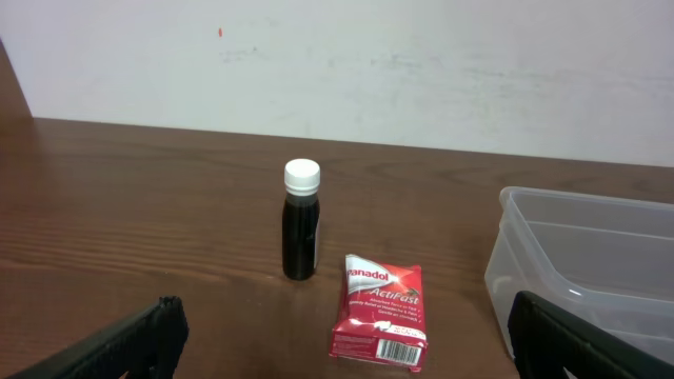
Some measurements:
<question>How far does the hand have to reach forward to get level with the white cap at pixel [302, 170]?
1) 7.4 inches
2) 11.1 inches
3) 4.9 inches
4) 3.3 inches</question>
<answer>1</answer>
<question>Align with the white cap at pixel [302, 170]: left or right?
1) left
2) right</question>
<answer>1</answer>
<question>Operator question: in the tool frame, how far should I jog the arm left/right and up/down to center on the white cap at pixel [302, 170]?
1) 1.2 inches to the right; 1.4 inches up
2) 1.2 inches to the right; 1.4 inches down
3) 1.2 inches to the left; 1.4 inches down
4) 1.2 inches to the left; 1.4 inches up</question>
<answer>3</answer>
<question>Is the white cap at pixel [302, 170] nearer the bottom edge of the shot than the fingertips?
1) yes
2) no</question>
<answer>2</answer>
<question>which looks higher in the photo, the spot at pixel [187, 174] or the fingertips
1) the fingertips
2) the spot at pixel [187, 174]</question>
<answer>2</answer>
